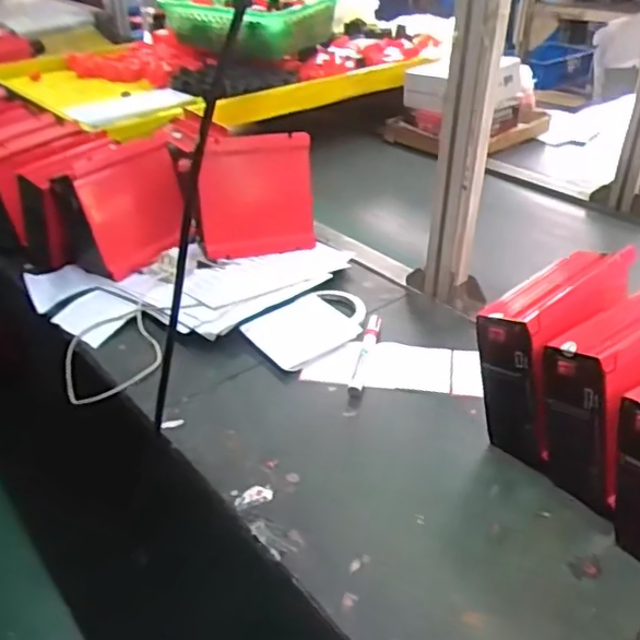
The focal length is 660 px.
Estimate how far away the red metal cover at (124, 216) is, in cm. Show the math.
Edges: (104, 148), (139, 269)
Real span ≈ 18.9 cm
Span in the image = √((139 − 104)² + (269 − 148)²) = 126 px
Depth = focal length × real span ÷ span in the image = 660 × 18.9 ÷ 126 = 99.0 cm
